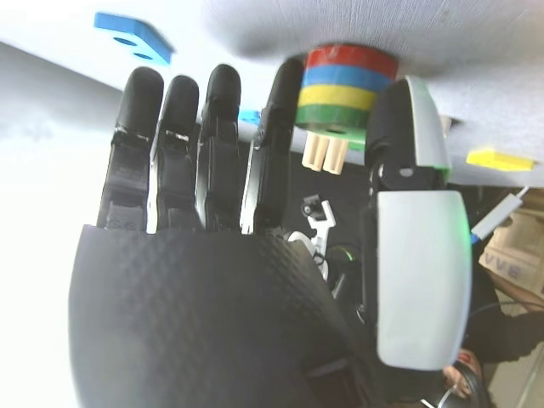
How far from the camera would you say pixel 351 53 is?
0.112 meters
